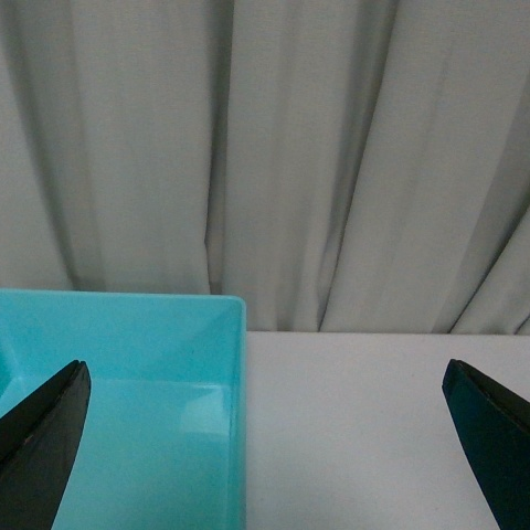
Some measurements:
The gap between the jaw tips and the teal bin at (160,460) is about 301 millimeters.
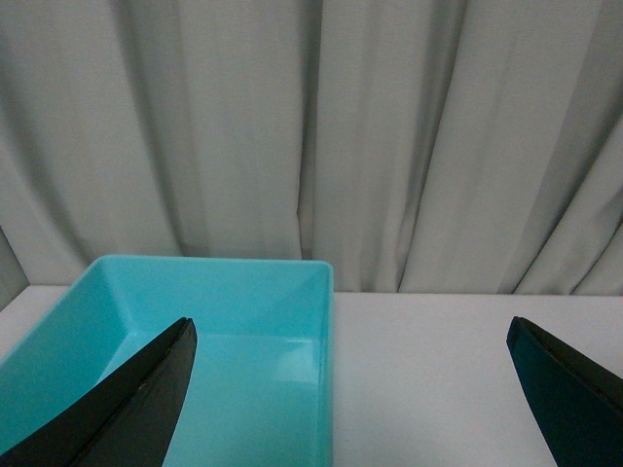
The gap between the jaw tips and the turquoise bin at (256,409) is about 300 millimeters.
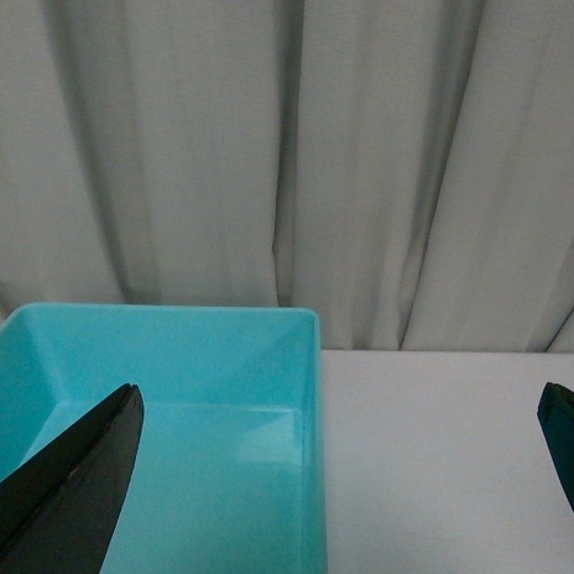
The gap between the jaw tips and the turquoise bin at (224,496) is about 301 millimeters.
